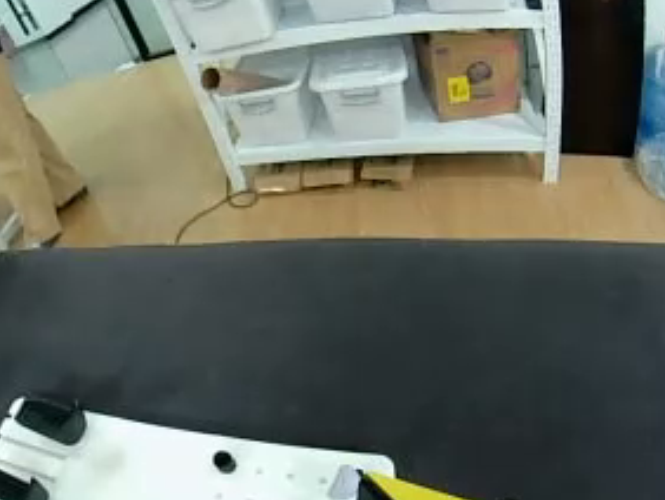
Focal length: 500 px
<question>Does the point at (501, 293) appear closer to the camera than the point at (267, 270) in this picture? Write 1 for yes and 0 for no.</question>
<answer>1</answer>
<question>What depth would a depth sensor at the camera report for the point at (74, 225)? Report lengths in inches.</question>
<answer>Approximately 76.1 inches</answer>
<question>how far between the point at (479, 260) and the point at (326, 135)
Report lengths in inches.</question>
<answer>Approximately 53.7 inches</answer>
